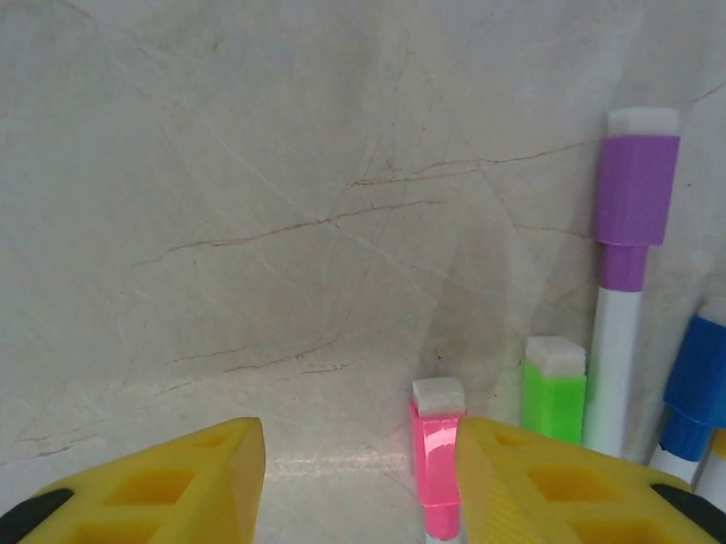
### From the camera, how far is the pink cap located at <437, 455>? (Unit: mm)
Around 106 millimeters.

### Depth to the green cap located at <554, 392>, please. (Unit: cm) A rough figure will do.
It's roughly 10 centimeters from the lens.

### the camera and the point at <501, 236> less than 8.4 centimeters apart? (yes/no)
no

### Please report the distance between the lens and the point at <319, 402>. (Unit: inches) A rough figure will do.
Close to 4 inches.

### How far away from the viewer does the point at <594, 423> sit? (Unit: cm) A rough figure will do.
Somewhere near 11 centimeters.

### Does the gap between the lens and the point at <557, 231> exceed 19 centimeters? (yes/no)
no

